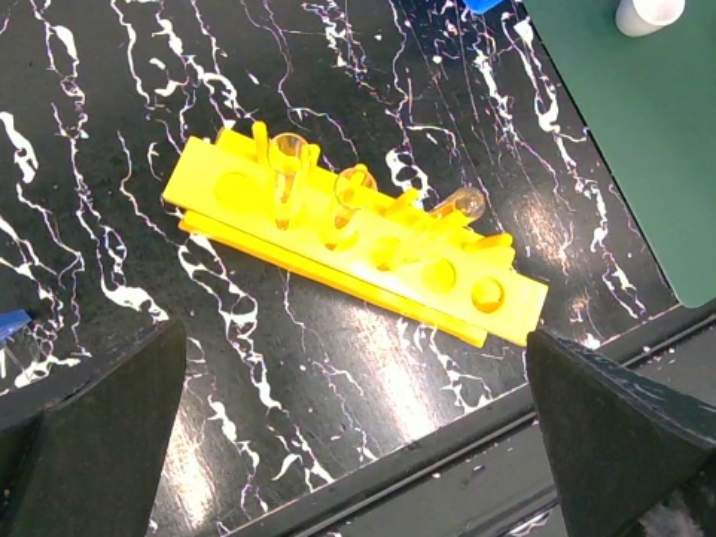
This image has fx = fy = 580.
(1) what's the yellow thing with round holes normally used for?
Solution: holding tubes upright
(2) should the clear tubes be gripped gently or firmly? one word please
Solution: gently
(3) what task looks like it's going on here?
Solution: the gripper seems to be handling clear tubes in a yellow rack.
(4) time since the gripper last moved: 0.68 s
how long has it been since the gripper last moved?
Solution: 0.68 s
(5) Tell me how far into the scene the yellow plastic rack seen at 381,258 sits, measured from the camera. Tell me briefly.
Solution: Roughly 33.5 cm from the viewpoint.
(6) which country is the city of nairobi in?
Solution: nairobi is in kenya.
